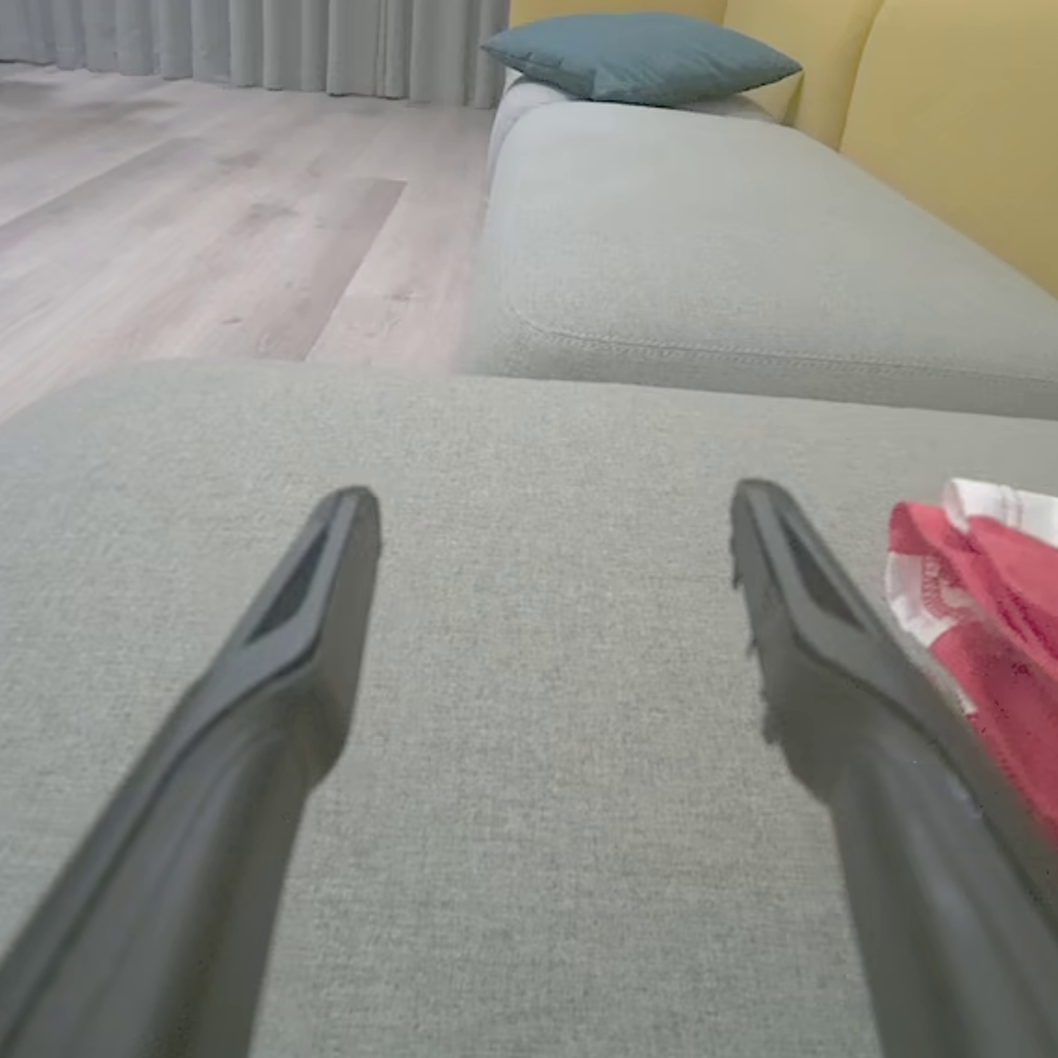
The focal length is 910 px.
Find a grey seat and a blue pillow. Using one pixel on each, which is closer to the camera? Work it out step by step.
Grey seat: pixel (702, 260), depth ≈ 77.1 cm
Blue pillow: pixel (611, 56), depth ≈ 167.7 cm
Compare the depths: 77.1 < 167.7
Closer: grey seat
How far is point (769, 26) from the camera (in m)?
2.126
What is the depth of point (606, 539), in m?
0.360
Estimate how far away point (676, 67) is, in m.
1.681
